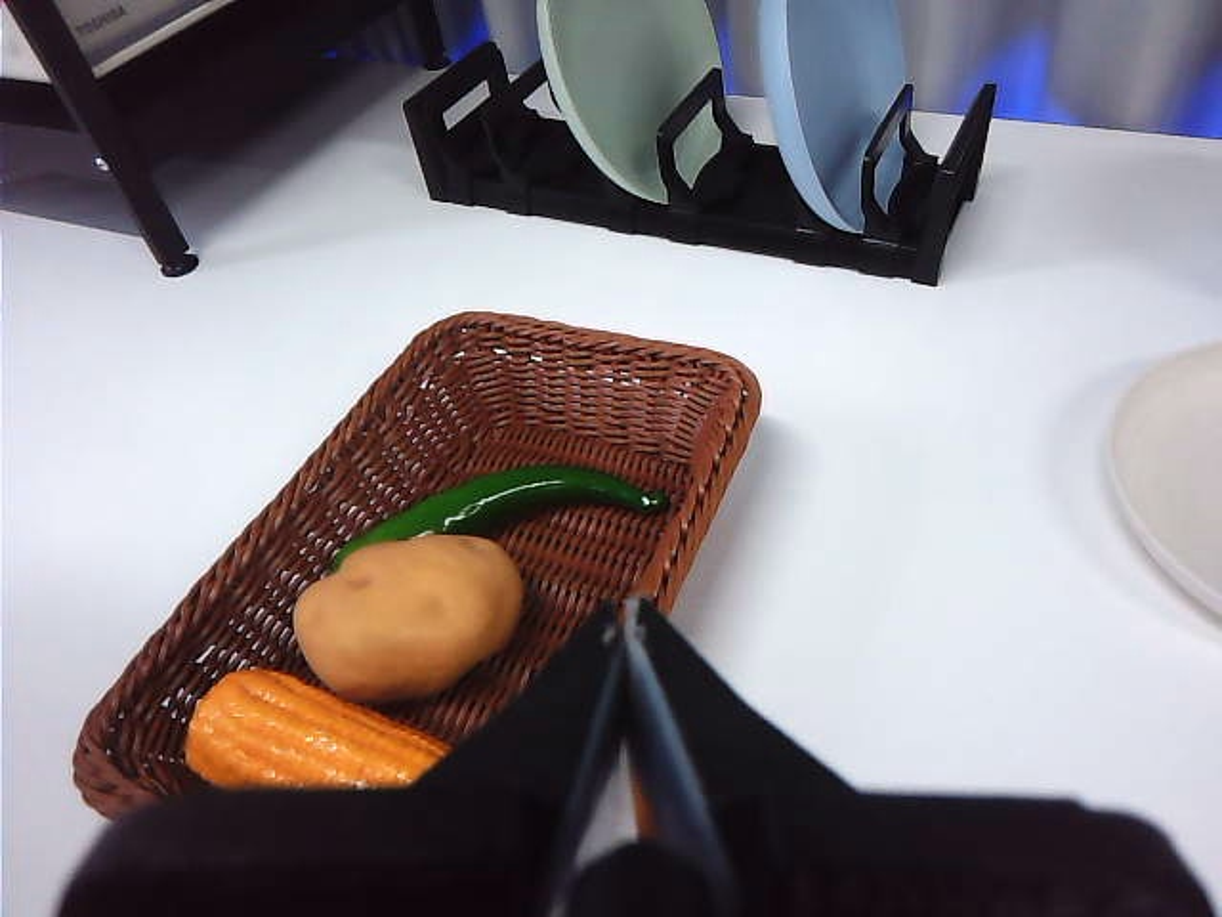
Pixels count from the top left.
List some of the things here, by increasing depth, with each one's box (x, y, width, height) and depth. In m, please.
- orange corn cob: [185, 669, 264, 120]; 0.326 m
- brown potato: [294, 535, 229, 168]; 0.345 m
- green chili pepper: [332, 466, 336, 103]; 0.421 m
- white plate: [1109, 344, 113, 271]; 0.448 m
- brown wicker basket: [74, 313, 686, 503]; 0.497 m
- light blue plate: [760, 0, 147, 233]; 0.574 m
- light green plate: [537, 0, 185, 203]; 0.633 m
- black dish rack: [403, 42, 594, 243]; 0.741 m

